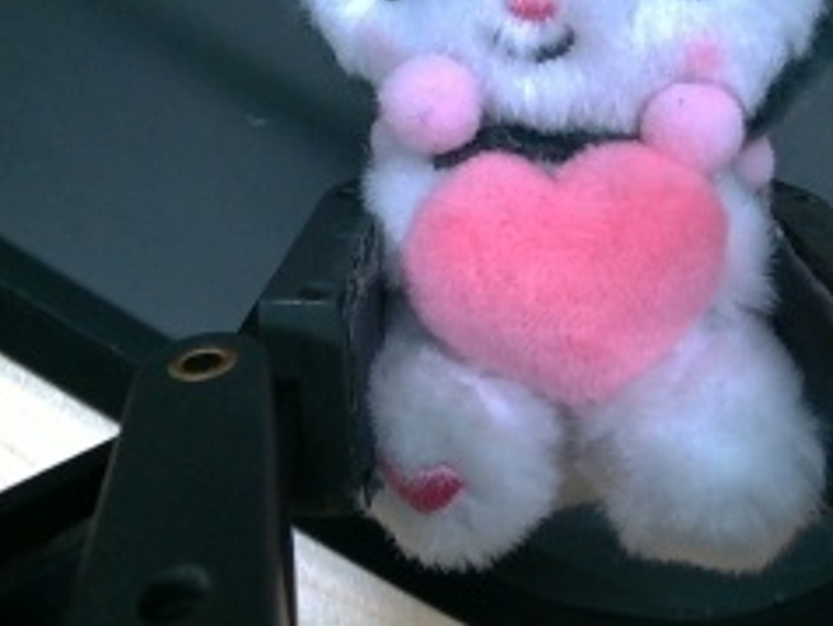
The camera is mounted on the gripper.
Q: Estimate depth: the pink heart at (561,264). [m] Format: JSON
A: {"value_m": 0.062}
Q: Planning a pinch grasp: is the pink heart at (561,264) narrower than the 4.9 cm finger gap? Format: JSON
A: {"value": true}
